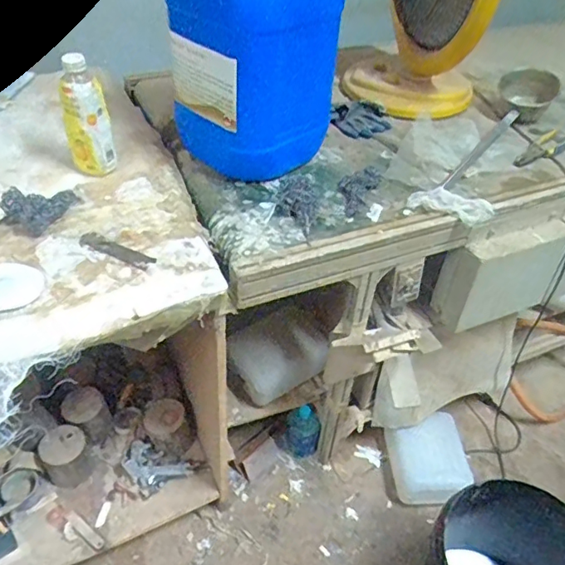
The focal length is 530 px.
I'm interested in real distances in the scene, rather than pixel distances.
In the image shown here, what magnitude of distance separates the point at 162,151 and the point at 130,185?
16.9cm

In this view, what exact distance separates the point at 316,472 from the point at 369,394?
0.31m

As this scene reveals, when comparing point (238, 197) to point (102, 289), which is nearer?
point (102, 289)

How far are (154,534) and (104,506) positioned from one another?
15.6cm

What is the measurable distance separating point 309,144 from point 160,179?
31.7cm

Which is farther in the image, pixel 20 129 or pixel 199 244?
pixel 20 129

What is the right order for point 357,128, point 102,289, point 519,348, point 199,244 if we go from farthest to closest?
1. point 519,348
2. point 357,128
3. point 199,244
4. point 102,289

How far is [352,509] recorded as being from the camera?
144.1 centimetres

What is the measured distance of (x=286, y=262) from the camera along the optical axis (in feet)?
3.05

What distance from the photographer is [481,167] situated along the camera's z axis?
45.48 inches

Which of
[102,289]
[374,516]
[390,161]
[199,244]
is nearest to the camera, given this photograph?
[102,289]

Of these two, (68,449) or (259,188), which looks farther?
(68,449)

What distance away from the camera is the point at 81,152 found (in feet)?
3.35

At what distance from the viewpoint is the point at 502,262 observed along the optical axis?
1.15m

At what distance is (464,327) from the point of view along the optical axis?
131.8cm

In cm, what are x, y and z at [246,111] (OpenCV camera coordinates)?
(-6.6, -31.4, 98.0)

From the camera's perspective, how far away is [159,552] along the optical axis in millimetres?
1353

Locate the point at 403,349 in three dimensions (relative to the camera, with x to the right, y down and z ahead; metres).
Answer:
(0.243, 0.134, 1.069)

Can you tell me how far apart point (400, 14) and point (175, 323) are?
3.359ft

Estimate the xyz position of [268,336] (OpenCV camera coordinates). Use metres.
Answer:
(-0.036, 0.141, 1.398)

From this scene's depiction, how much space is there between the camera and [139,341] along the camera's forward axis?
33.53 inches

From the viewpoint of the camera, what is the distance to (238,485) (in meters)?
1.47

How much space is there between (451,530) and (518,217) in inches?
30.87
